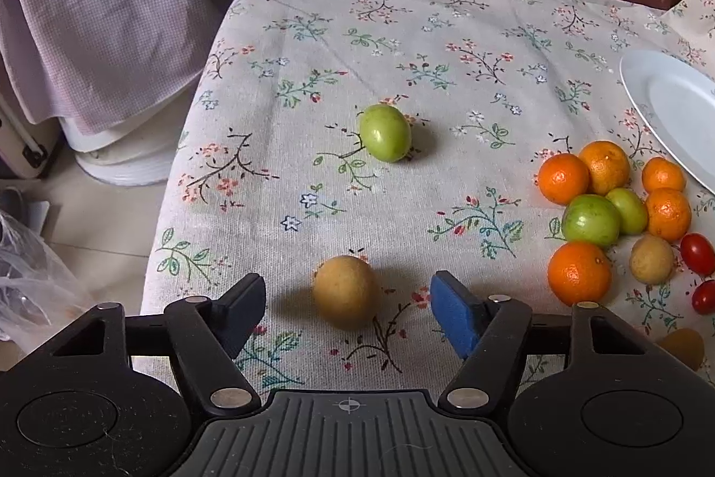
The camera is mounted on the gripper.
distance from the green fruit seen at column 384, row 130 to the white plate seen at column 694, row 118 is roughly 30.5 centimeters
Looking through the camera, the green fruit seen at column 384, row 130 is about 21.3 centimeters away.
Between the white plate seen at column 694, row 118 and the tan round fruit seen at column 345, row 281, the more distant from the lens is the white plate.
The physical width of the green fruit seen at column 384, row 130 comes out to 2.8 centimeters.
